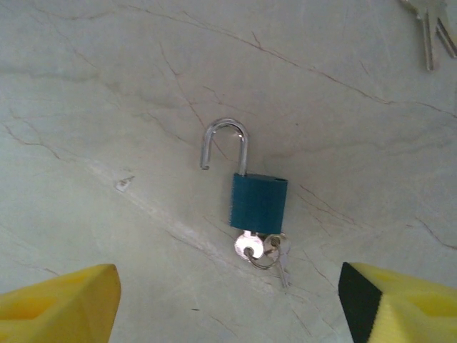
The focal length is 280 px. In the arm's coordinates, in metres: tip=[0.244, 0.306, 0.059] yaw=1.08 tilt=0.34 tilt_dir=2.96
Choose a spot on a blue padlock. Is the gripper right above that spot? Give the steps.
Blue padlock: pixel (258, 194)
Spot straight below the gripper: (239, 233)
Offset right in the picture ≈ 0.009 m
Offset up in the picture ≈ 0.021 m
Picture right, in the arm's axes = (cos(yaw), sin(yaw)) = (cos(1.08), sin(1.08)) = (0.471, 0.882)
Picture up, in the arm's axes = (-sin(yaw), cos(yaw)) = (-0.882, 0.471)
Move = offset right × picture right + offset up × picture up = 0.009 × (0.471, 0.882) + 0.021 × (-0.882, 0.471) = (-0.014, 0.018) m
Goal = tip + move = (0.244, 0.306) + (-0.014, 0.018) = (0.230, 0.324) m
Distance to move = √((-0.014)² + 0.018²) = 0.023 m
Lined up (within 0.02 m)? 0.023 ≥ 0.02, so no
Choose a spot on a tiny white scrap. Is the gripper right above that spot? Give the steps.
Tiny white scrap: pixel (123, 185)
Spot straight below the gripper: (239, 233)
Offset right in the picture ≈ -0.059 m
Offset up in the picture ≈ 0.023 m
Picture right, in the arm's axes = (cos(yaw), sin(yaw)) = (cos(1.08), sin(1.08)) = (0.471, 0.882)
Picture up, in the arm's axes = (-sin(yaw), cos(yaw)) = (-0.882, 0.471)
Move = offset right × picture right + offset up × picture up = -0.059 × (0.471, 0.882) + 0.023 × (-0.882, 0.471) = (-0.048, -0.041) m
Goal = tip + move = (0.244, 0.306) + (-0.048, -0.041) = (0.196, 0.265) m
Distance to move = √((-0.048)² + (-0.041)²) = 0.063 m
Lined up (within 0.02 m)? 0.063 ≥ 0.02, so no
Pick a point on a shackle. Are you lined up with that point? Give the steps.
Shackle: pixel (226, 121)
Spot straight below the gripper: (239, 233)
Offset right in the picture ≈ -0.006 m
Offset up in the picture ≈ 0.054 m
Picture right, in the arm's axes = (cos(yaw), sin(yaw)) = (cos(1.08), sin(1.08)) = (0.471, 0.882)
Picture up, in the arm's axes = (-sin(yaw), cos(yaw)) = (-0.882, 0.471)
Move = offset right × picture right + offset up × picture up = -0.006 × (0.471, 0.882) + 0.054 × (-0.882, 0.471) = (-0.050, 0.020) m
Goal = tip + move = (0.244, 0.306) + (-0.050, 0.020) = (0.194, 0.326) m
Distance to move = √((-0.050)² + 0.020²) = 0.054 m
Lined up (within 0.02 m)? 0.054 ≥ 0.02, so no
